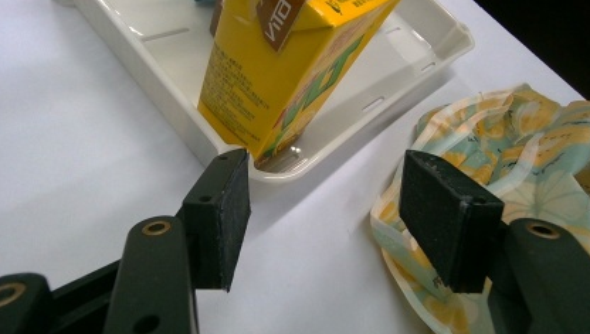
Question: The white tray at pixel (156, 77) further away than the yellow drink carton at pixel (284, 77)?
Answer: yes

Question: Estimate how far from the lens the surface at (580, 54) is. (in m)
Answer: Roughly 0.591 m from the viewpoint.

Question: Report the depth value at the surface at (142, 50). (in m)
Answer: The depth is 0.149 m.

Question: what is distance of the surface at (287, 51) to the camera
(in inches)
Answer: Approximately 4.1 in.

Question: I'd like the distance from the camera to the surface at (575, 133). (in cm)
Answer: About 17.1 cm.

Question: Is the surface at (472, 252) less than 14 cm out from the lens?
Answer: yes

